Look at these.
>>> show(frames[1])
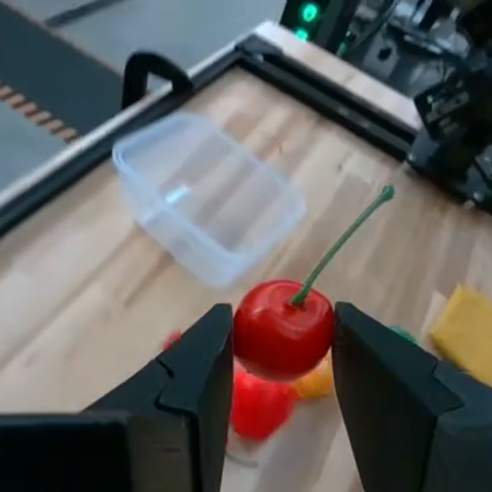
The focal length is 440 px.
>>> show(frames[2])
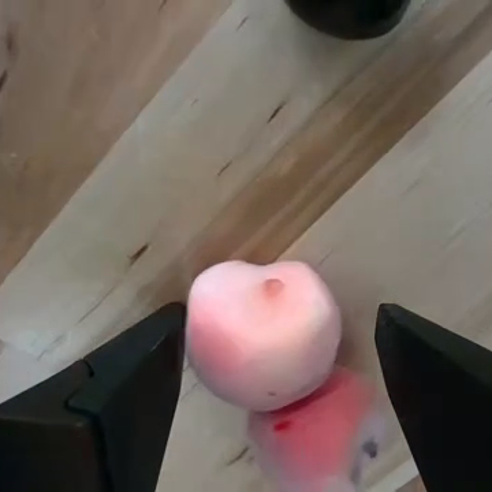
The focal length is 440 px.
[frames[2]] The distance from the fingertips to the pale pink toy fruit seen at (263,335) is three centimetres.
